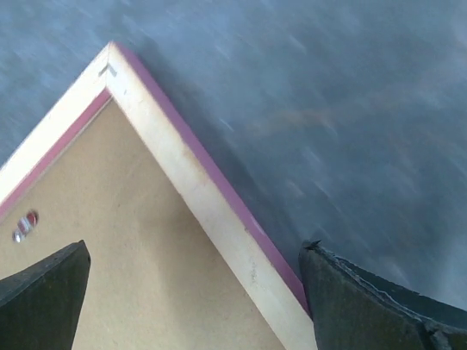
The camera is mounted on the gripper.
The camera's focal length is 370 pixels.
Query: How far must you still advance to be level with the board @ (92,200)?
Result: 4.5 centimetres
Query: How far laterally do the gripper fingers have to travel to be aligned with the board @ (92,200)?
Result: 5.3 centimetres to the left
